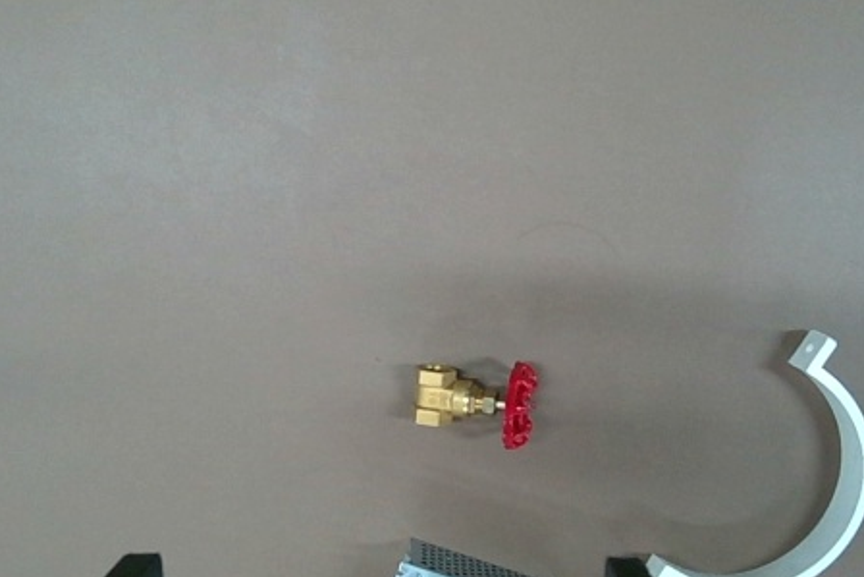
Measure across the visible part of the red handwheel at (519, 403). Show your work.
Actual size ≈ 5.0 cm
Endpoints: (514, 447), (524, 363)
Size in pixels = sqrt((524 - 514)^2 + (447 - 363)^2) = 85 px
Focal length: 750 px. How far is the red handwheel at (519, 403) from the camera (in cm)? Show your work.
Depth = focal length * actual size / size in pixels = 750 * 5.0 / 85 = 44.1 cm
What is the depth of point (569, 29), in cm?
44.8
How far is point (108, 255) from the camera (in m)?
0.463
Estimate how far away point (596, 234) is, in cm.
46.4
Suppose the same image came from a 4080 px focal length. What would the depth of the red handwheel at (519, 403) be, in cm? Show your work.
Depth = focal length * actual size / size in pixels = 4080 * 5.0 / 85 = 240.0 cm
